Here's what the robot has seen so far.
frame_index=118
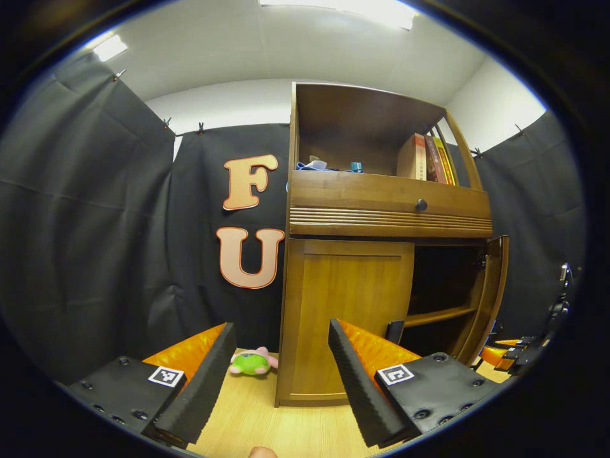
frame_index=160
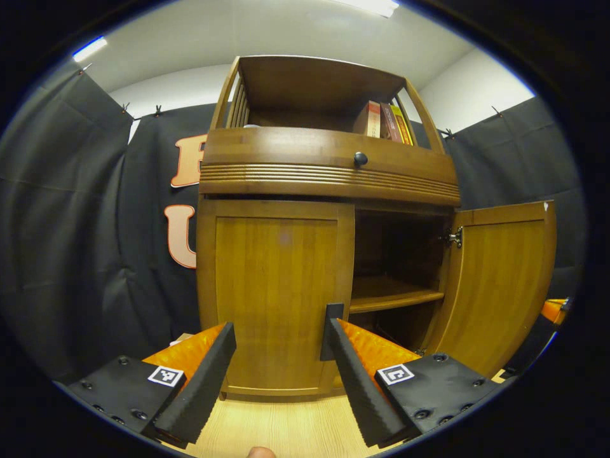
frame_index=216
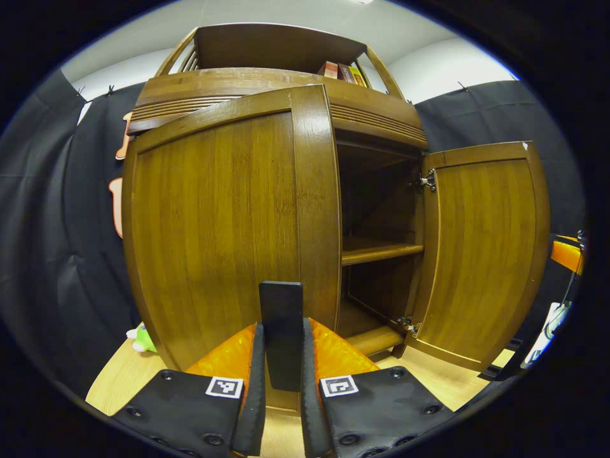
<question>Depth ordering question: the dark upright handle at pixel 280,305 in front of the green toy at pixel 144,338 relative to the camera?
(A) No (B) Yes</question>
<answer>B</answer>
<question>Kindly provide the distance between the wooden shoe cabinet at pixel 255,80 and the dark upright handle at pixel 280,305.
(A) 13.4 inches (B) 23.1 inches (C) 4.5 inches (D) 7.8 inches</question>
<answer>A</answer>
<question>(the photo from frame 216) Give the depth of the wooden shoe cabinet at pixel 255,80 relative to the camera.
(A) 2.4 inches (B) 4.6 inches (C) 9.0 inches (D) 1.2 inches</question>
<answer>C</answer>
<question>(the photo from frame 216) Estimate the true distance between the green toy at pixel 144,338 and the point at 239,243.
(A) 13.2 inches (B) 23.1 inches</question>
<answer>B</answer>
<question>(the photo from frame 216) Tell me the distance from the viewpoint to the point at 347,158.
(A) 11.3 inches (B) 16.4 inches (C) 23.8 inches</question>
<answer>B</answer>
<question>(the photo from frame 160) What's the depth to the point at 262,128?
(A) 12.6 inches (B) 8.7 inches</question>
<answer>A</answer>
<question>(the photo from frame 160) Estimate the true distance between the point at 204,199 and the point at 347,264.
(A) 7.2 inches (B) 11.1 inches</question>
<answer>B</answer>
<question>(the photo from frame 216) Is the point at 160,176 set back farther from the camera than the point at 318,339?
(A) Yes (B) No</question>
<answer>A</answer>
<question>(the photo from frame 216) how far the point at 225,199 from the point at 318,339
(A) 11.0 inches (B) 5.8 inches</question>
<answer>B</answer>
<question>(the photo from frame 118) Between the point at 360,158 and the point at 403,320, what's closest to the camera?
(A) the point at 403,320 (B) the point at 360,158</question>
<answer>A</answer>
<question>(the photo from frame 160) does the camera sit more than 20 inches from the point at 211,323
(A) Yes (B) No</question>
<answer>B</answer>
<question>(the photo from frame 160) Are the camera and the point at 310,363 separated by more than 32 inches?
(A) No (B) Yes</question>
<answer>A</answer>
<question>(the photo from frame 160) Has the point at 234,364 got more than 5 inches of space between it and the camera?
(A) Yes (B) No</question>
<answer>A</answer>
